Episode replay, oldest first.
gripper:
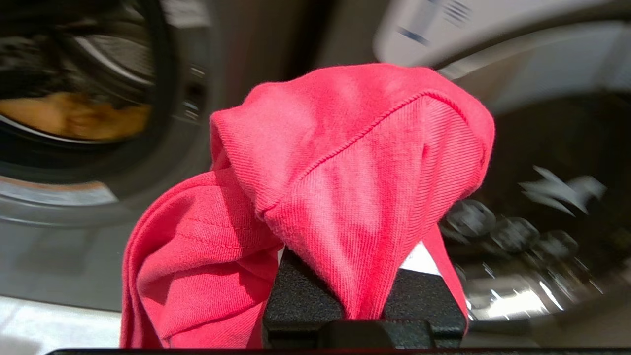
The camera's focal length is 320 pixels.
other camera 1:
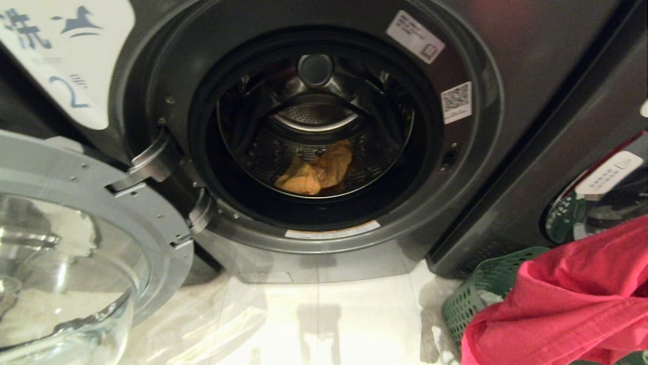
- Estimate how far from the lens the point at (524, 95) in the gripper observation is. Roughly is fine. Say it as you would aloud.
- three hundred fifteen millimetres
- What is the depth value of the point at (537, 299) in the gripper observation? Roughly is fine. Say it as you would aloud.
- five hundred forty-five millimetres
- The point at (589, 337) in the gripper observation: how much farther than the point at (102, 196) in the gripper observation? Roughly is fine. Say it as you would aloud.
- one hundred forty-six millimetres
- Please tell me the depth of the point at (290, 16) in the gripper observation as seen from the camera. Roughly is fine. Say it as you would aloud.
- three hundred thirty-six millimetres
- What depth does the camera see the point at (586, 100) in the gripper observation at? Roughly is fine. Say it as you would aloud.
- three hundred eighteen millimetres
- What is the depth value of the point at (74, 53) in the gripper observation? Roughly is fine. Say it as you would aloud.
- seven hundred ninety-seven millimetres
